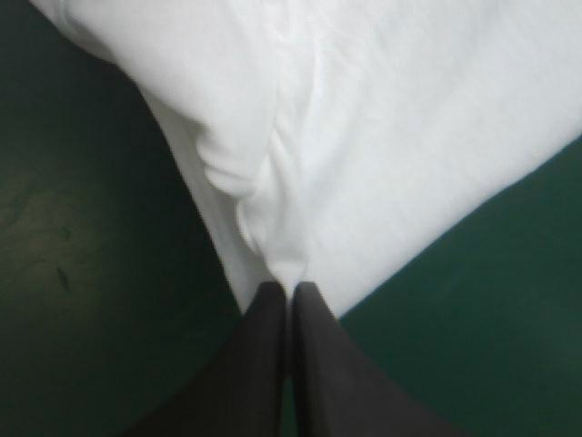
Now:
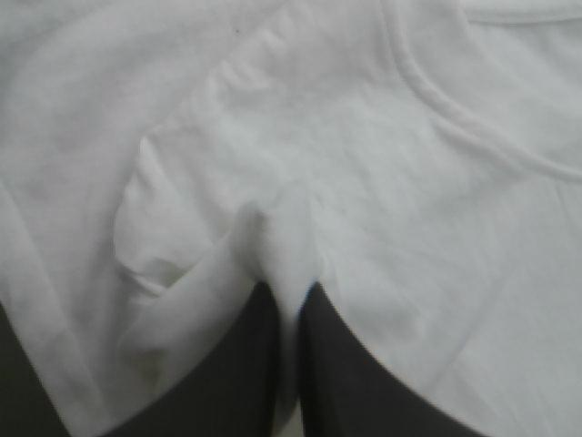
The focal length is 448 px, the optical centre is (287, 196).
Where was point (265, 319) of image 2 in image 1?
on the gripper
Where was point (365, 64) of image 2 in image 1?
out of view
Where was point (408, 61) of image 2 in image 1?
out of view
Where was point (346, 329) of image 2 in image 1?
on the gripper
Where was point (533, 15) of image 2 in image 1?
out of view
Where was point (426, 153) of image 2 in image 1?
out of view
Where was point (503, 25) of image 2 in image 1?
out of view
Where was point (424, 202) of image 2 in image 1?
out of view
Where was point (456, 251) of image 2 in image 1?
out of view
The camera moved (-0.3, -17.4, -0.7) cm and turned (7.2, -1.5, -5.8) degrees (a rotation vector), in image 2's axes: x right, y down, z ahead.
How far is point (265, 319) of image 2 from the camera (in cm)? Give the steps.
In image 1: it moves with the camera, so can't triangulate
Depth ≈ 9.4 cm
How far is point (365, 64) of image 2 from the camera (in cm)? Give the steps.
In image 1: out of view, so can't triangulate
Depth ≈ 14.1 cm
